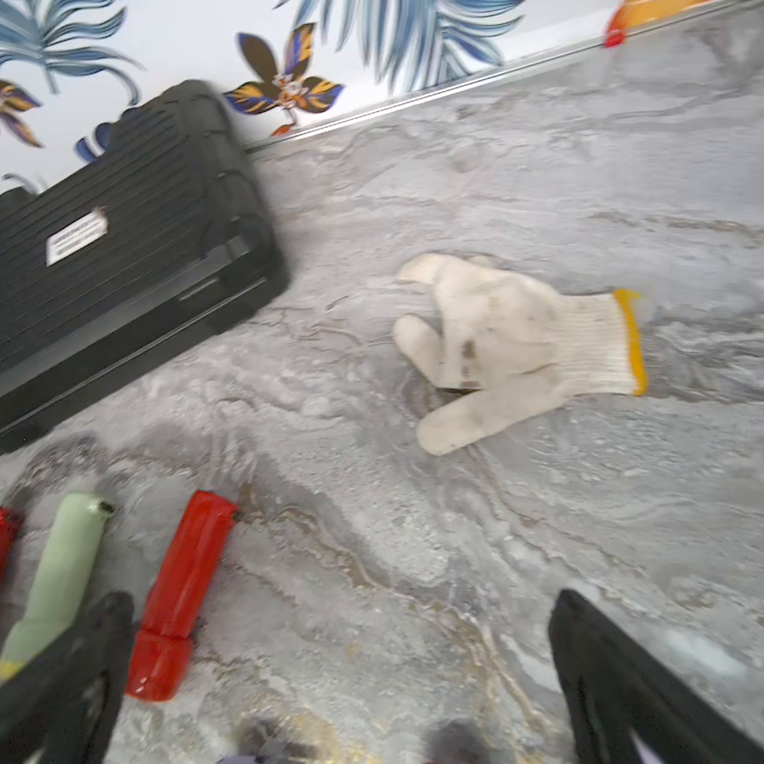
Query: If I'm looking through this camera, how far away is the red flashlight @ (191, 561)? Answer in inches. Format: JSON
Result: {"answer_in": 11.8}
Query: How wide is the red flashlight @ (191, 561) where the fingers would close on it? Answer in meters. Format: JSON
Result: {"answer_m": 0.035}
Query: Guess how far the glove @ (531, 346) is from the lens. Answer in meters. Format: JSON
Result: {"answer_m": 0.302}
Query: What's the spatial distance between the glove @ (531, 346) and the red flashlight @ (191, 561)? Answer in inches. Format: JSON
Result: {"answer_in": 10.9}
